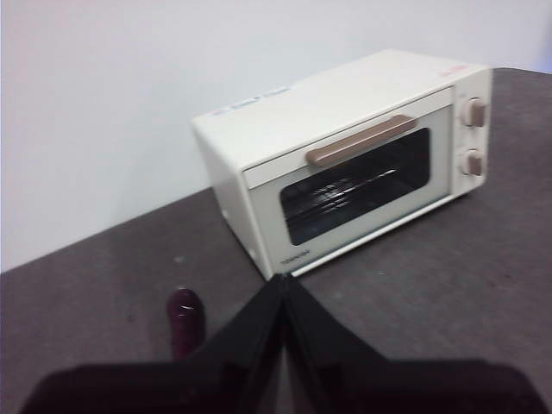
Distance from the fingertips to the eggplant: sixteen inches.
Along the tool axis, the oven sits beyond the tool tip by twelve inches.
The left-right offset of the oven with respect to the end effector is three inches to the right.
